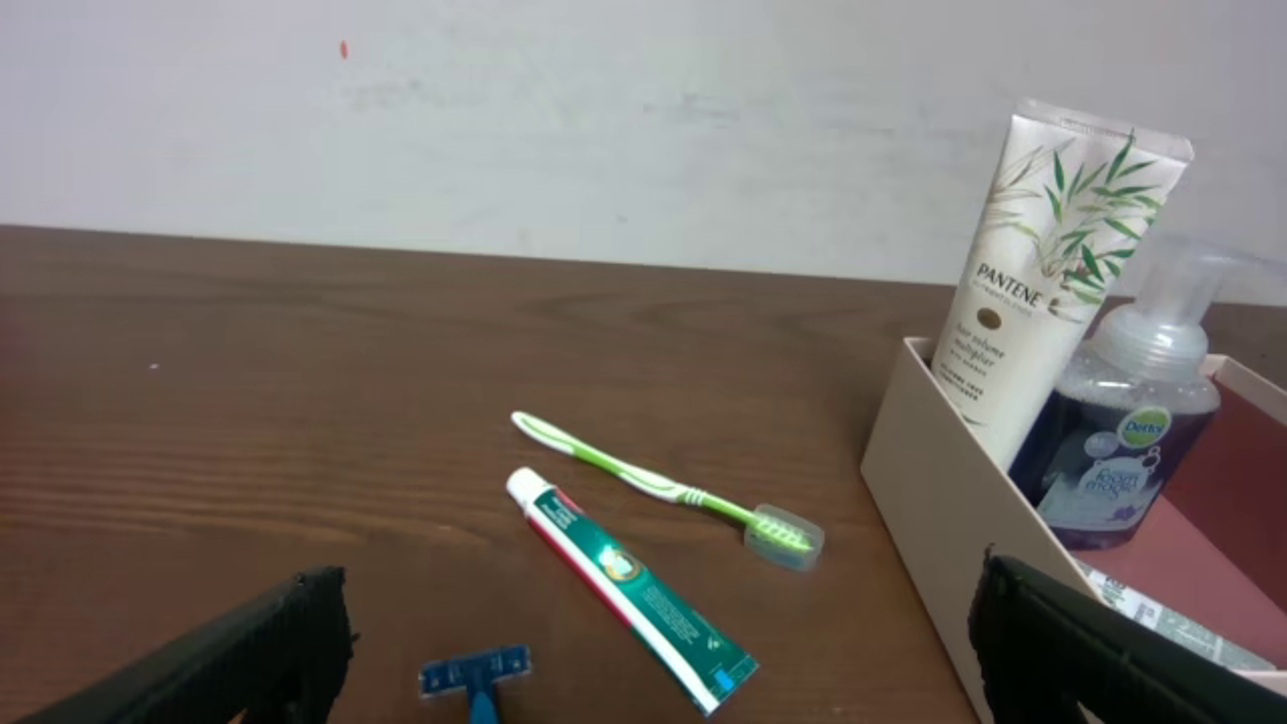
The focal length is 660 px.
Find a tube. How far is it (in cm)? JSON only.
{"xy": [1088, 169], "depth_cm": 24.7}
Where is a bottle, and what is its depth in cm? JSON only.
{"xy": [1133, 403], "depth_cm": 29.6}
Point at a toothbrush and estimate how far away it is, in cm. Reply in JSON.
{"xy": [793, 546], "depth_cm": 31.4}
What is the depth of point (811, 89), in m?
0.539
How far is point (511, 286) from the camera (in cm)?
55.6
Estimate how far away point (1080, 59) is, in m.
0.535
